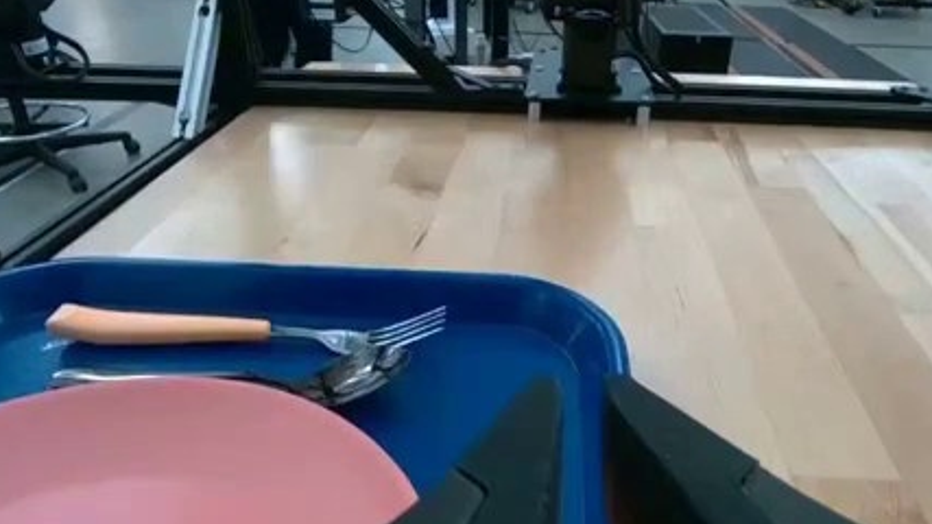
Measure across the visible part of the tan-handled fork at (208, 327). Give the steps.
Real size ≈ 18.8 cm
Edges: (46, 327), (439, 329)
Apparent size = √((439 - 46)² + (329 - 327)²) = 393 px
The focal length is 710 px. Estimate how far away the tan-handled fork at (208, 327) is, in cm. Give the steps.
Depth = focal length · real size / apparent size = 710 · 18.8 / 393 = 34.0 cm
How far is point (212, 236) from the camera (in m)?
0.455
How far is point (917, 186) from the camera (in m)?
0.575
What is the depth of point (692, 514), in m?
0.070
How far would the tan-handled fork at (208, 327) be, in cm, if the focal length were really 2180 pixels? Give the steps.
Depth = focal length · real size / apparent size = 2180 · 18.8 / 393 = 104.3 cm
